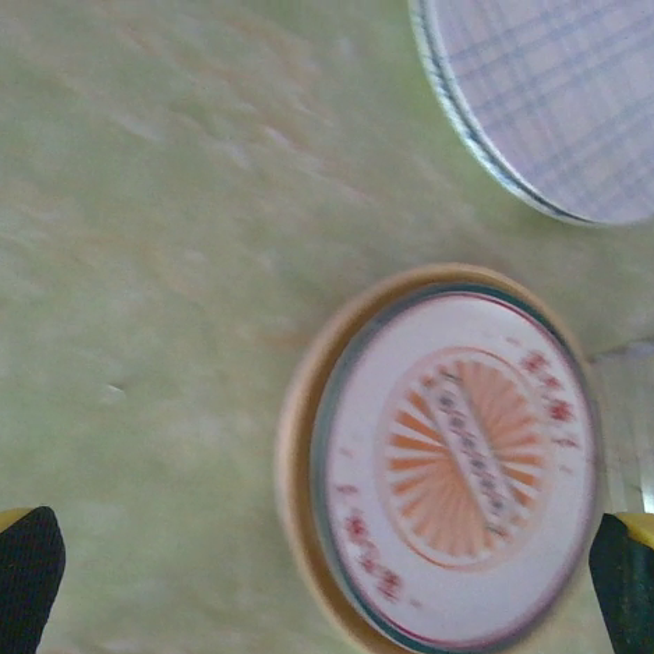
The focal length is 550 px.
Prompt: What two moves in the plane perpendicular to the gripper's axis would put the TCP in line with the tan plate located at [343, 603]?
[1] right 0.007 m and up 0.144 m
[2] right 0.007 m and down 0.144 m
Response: 2

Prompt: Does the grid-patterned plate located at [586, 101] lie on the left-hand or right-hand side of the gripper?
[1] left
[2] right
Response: 2

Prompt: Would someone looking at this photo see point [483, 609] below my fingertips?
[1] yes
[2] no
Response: 1

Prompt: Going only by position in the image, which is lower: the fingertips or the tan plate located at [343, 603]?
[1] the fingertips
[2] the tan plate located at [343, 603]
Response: 2

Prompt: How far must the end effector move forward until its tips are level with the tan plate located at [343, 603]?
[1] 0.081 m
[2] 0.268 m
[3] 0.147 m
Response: 1

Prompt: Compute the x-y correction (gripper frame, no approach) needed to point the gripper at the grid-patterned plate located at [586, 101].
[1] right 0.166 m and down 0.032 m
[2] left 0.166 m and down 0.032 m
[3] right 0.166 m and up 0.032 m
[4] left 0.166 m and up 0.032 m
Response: 3

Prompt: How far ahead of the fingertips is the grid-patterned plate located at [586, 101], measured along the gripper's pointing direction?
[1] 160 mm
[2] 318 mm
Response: 2

